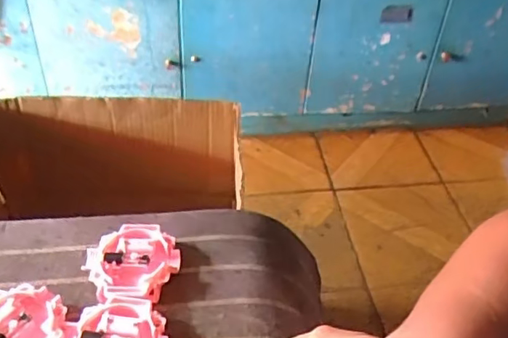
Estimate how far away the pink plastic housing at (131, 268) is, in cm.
31.8
